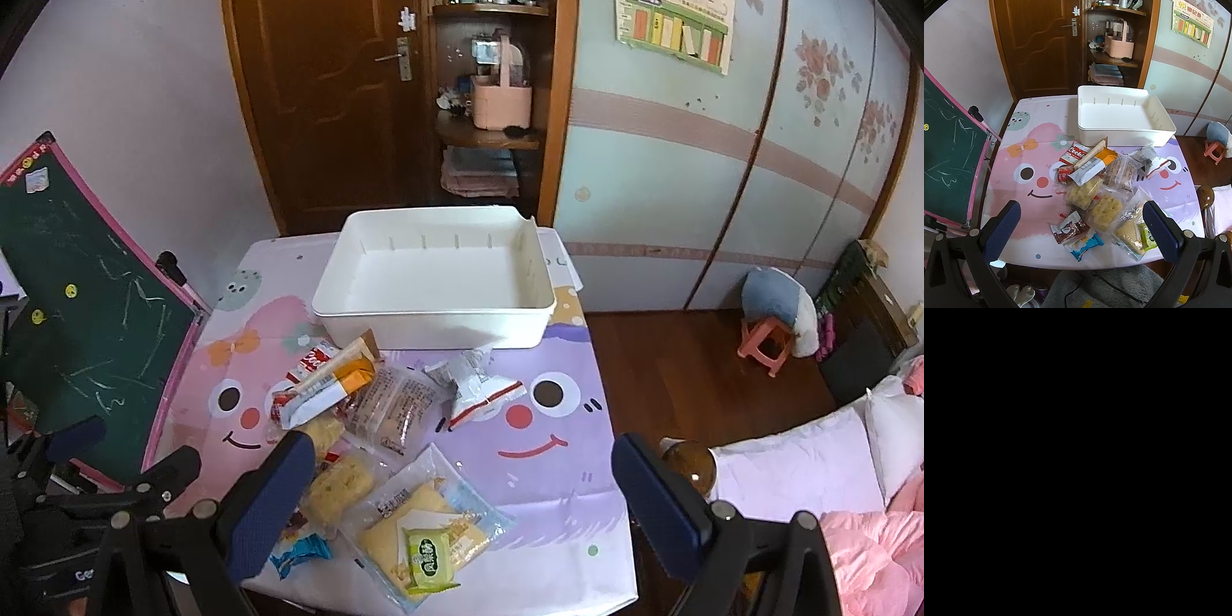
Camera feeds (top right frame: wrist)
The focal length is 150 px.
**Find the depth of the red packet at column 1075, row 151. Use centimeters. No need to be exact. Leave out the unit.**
42

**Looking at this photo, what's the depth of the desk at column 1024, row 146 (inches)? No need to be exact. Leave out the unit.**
18

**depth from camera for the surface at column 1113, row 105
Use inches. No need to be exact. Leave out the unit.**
23

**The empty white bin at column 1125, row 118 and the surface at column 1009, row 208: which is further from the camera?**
empty white bin at column 1125, row 118

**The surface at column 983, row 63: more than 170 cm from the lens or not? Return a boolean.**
False

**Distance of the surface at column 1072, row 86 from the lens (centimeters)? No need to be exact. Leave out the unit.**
150

